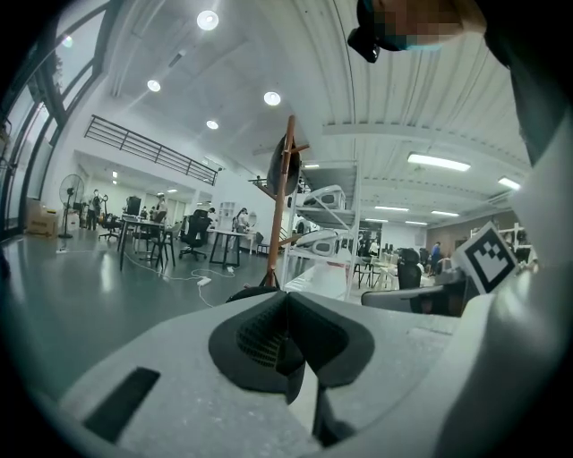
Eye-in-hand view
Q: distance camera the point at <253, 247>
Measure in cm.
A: 460.9
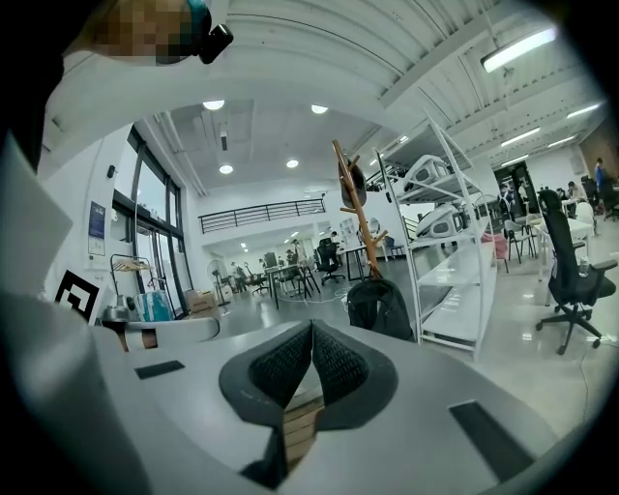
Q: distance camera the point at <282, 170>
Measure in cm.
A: 621.6
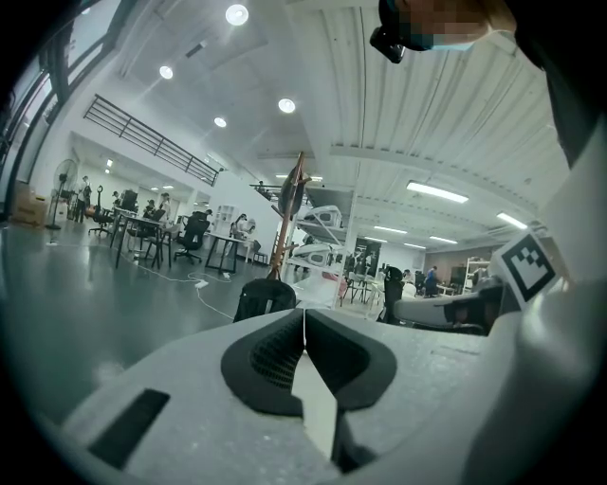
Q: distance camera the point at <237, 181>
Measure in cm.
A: 559.4
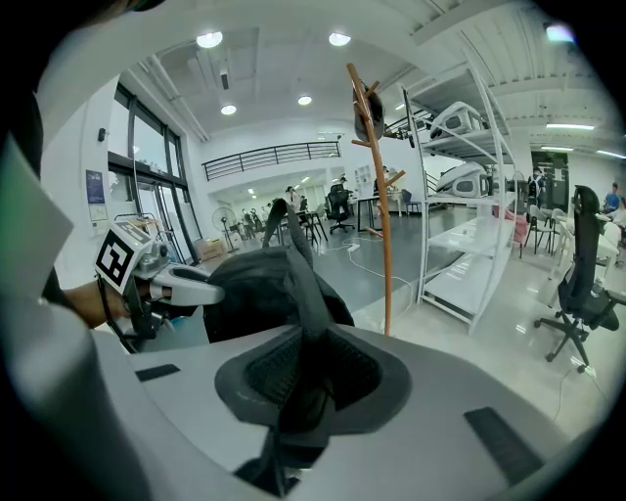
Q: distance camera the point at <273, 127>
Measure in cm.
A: 481.5
